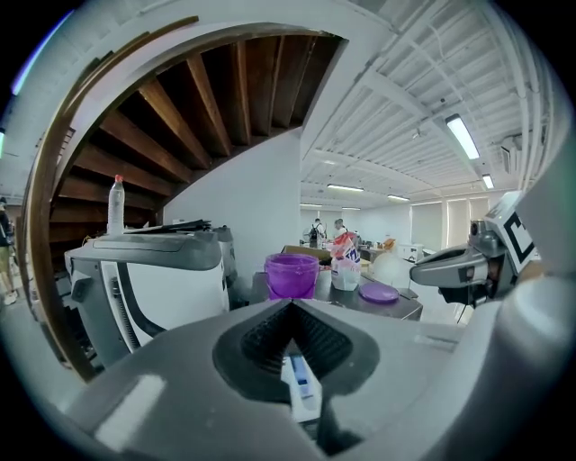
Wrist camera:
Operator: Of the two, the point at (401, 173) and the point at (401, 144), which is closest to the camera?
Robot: The point at (401, 144).
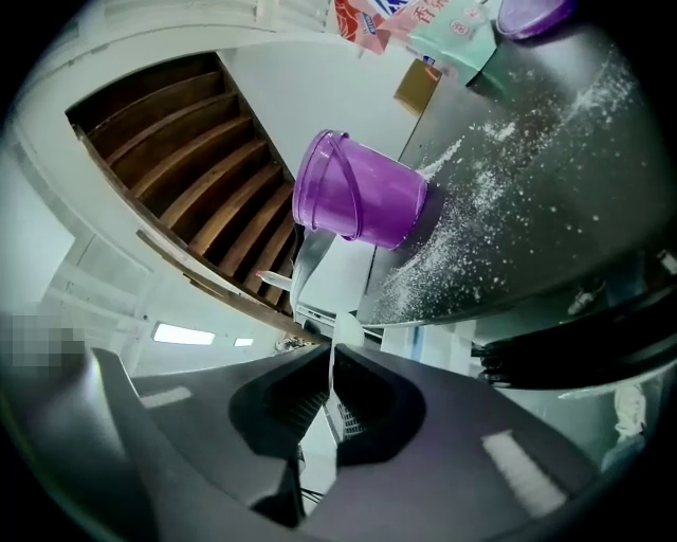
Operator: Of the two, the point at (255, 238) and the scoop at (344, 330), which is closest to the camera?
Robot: The scoop at (344, 330).
